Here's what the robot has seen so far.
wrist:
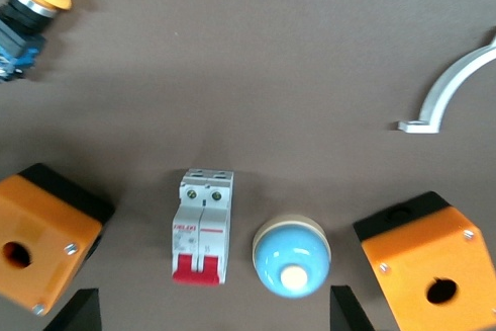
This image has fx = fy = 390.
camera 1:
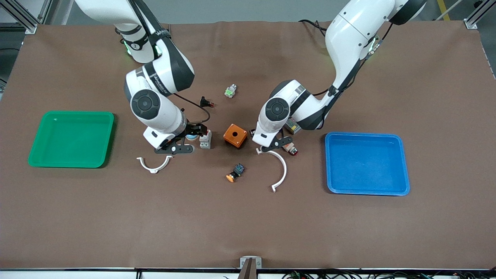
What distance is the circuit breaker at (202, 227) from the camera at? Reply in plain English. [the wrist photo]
The circuit breaker at (202, 227) has a depth from the camera of 25.8 cm.
